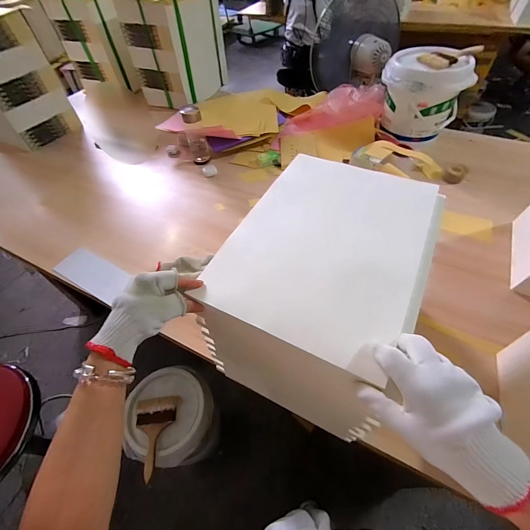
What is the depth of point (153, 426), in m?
0.82
